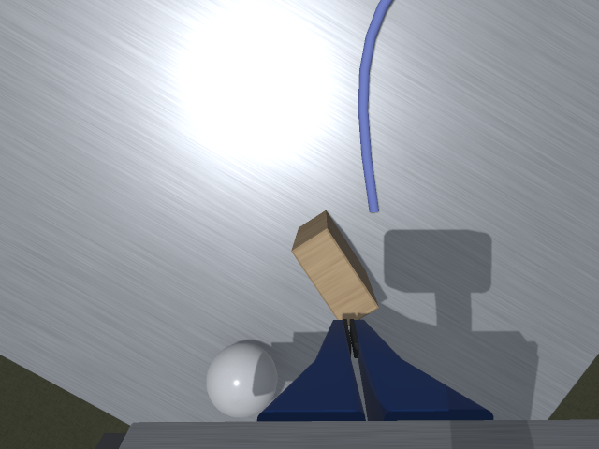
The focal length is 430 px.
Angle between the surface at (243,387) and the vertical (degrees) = 68
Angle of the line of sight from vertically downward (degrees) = 10
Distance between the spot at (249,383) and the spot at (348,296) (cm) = 7.9
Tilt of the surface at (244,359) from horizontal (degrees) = 61
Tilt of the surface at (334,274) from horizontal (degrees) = 0
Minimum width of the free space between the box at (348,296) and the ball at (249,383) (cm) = 5.3
